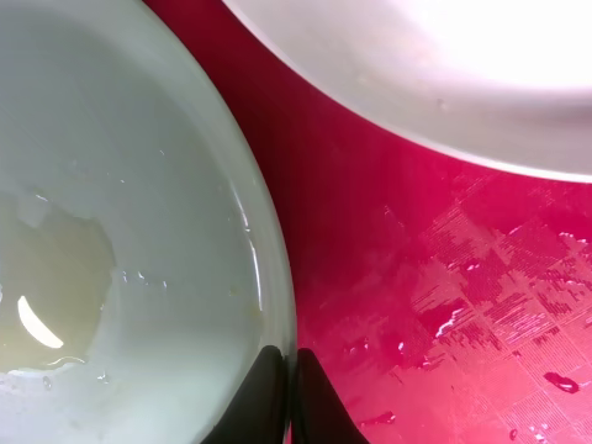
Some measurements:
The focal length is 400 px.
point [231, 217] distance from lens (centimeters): 10.3
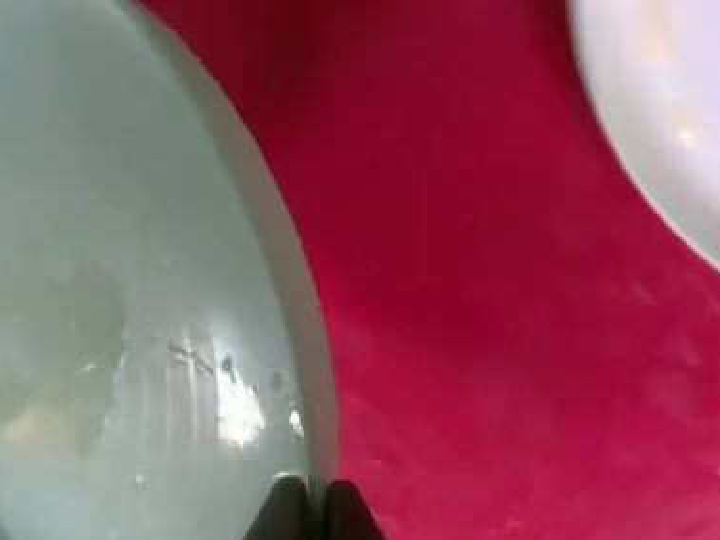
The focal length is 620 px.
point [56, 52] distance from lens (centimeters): 9.6
